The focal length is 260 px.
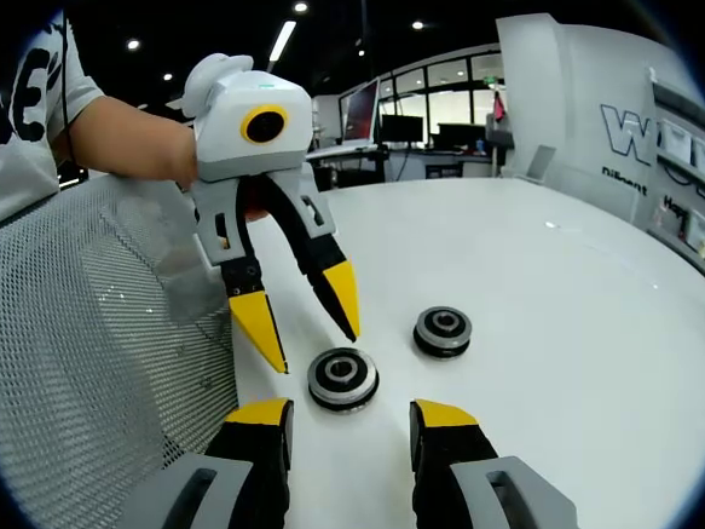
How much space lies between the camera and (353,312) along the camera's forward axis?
15.7 cm

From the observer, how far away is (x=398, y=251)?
0.326m

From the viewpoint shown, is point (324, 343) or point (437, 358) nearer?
point (437, 358)

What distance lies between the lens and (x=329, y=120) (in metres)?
4.697

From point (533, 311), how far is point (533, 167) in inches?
94.73

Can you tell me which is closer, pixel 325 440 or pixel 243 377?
pixel 325 440

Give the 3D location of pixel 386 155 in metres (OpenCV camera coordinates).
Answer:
(0.121, -0.392, 0.857)

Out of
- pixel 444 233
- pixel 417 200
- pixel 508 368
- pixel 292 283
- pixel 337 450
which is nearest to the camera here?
pixel 337 450

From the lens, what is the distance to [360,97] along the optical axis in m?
0.822

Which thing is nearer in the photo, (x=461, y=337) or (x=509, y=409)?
(x=509, y=409)

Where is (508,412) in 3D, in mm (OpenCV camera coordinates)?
(98, 92, 119)

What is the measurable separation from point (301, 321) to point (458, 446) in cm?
17.4

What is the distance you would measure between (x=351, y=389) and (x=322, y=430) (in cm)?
3.1

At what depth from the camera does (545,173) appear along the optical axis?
5.380ft

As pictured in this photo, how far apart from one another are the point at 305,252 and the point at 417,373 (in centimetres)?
11.0

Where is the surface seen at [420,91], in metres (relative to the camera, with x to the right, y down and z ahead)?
(1.205, -3.107, 3.711)

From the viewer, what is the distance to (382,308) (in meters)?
0.224

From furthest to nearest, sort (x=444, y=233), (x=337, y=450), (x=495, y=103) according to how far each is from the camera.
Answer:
1. (x=495, y=103)
2. (x=444, y=233)
3. (x=337, y=450)

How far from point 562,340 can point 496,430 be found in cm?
11.7

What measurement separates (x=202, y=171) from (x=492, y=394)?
0.778 feet

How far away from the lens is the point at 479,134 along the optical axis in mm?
2565

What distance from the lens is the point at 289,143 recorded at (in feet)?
0.495

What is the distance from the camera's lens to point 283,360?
0.132m
